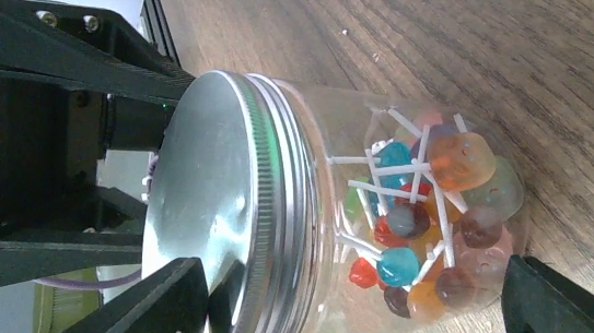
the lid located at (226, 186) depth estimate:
0.100 m
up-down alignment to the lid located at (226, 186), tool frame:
up by 0.017 m
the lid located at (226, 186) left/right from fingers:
left by 0.030 m
